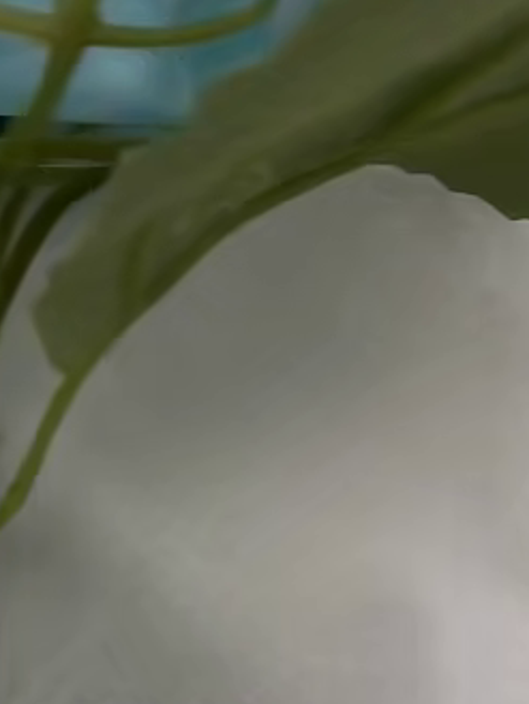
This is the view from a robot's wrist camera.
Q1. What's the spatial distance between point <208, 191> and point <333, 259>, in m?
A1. The segment joining point <208, 191> and point <333, 259> has a length of 0.021 m.

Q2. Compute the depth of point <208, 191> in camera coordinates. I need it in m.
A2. Point <208, 191> has a depth from the camera of 0.107 m.

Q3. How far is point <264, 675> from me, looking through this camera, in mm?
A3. Along the camera's viewing axis, point <264, 675> is 124 mm out.

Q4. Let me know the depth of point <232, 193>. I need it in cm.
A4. The distance between the lens and point <232, 193> is 11.1 cm.

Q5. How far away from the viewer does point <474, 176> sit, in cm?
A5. In camera coordinates, point <474, 176> has a depth of 11.8 cm.

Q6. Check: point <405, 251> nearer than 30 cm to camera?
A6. yes

